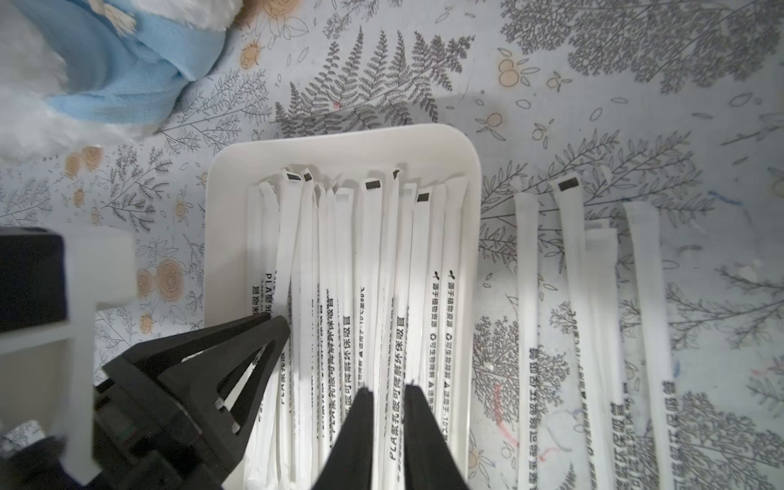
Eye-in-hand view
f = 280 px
What tool-frame translation puts the tip on the plush toy? Round it. -> 19 cm to the left; 11 cm up; 14 cm forward
